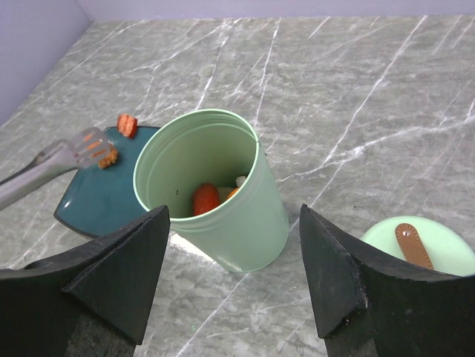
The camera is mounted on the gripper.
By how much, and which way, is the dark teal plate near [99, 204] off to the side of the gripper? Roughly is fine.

0.21 metres left.

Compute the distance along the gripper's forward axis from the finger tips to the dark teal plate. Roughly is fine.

0.16 metres.

